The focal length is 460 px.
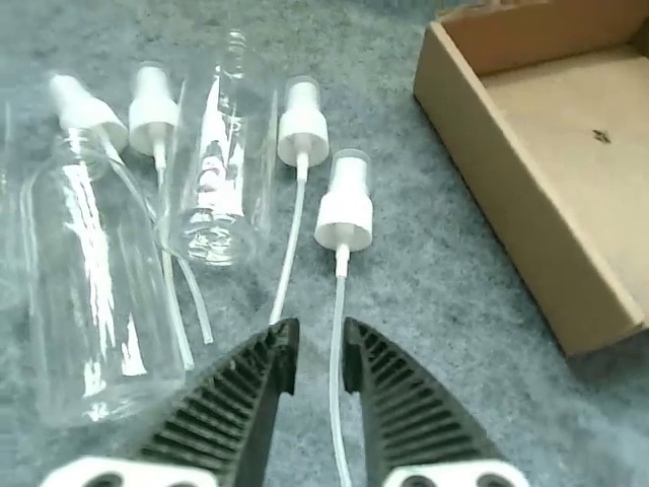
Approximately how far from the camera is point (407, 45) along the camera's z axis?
0.818 feet

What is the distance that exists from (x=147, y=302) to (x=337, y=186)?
8.7 cm

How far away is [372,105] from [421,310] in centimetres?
10.8

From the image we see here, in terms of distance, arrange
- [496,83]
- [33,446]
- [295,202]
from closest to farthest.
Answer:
[33,446] → [295,202] → [496,83]

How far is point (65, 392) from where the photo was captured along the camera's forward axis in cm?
15.9

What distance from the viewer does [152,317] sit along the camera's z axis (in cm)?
17.4

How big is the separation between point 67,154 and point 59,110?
20mm

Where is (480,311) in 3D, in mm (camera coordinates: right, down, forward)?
(58, 27, 184)

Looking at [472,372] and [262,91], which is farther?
[262,91]

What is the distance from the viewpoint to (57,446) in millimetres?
153

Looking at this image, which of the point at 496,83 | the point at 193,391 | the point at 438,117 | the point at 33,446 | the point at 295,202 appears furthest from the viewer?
the point at 496,83

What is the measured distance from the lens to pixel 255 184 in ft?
0.650

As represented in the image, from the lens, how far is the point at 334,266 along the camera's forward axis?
0.620 ft

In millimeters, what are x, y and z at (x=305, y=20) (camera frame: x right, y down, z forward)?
(-17, -123, 252)

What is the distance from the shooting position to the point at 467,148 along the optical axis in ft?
0.659

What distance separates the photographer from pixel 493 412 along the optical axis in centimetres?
16.8

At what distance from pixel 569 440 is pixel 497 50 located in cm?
18.3

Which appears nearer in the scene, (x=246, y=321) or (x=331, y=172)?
(x=246, y=321)

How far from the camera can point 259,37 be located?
24.4 cm

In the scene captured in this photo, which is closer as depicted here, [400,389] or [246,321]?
[400,389]

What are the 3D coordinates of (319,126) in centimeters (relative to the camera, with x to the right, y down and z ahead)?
(-0.7, -5.2, 20.0)

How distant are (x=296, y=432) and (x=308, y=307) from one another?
0.045 m

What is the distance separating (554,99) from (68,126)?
9.01 inches
